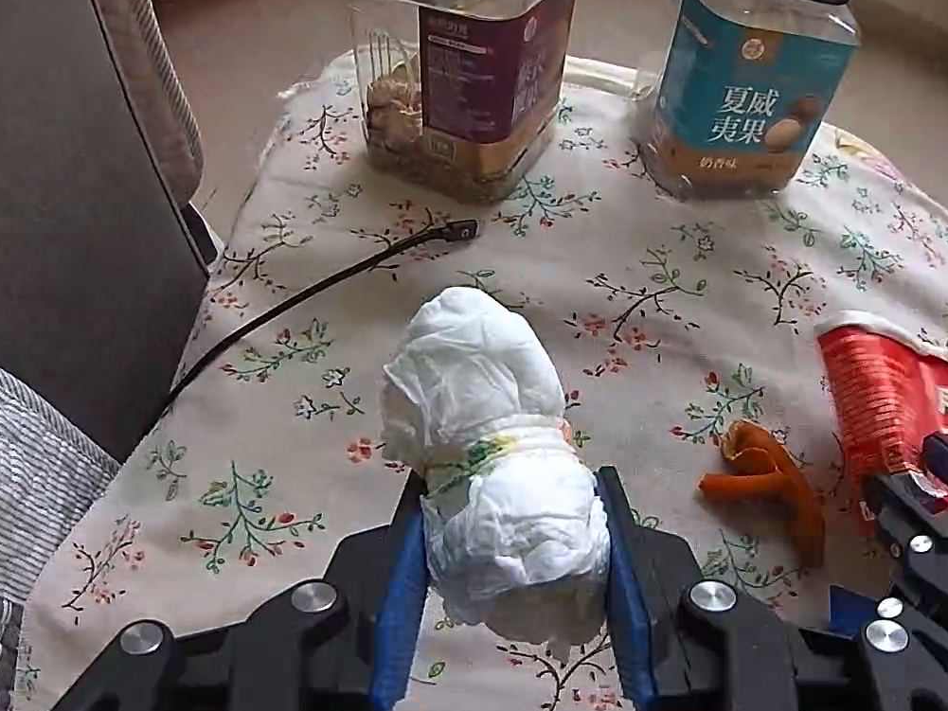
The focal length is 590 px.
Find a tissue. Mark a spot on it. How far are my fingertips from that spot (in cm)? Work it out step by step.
Where the fingertips would meet: pixel (513, 497), depth ≈ 13.1 cm
Tissue: pixel (517, 536), depth ≈ 9.3 cm
Forward = object depth - fingertip depth = 9.3 - 13.1 = -3.8 cm
Right of the fingertips ≈ 0.1 cm
Down from the fingertips ≈ -0.3 cm
Distance = √(forward² + right² + down²) = √((-3.8)² + 0.1² + (-0.3)²) = 3.8 cm
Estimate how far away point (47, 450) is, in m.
0.20
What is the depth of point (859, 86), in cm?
97.4
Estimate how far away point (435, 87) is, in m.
0.25
